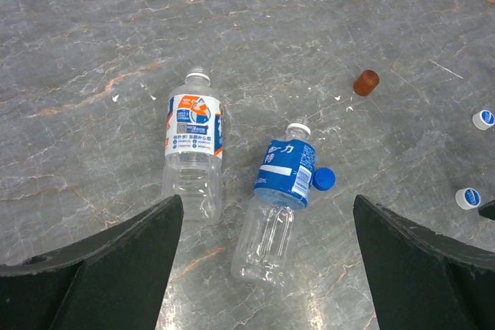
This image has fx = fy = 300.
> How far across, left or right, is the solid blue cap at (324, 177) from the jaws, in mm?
73 millimetres to the right.
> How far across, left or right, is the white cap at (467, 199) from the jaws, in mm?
286 millimetres to the right.
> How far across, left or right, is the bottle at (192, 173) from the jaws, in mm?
79 millimetres to the left.
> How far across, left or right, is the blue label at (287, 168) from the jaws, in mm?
21 millimetres to the right.
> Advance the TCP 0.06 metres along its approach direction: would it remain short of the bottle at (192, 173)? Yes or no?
Yes.
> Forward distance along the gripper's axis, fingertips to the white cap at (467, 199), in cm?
15.0 centimetres.
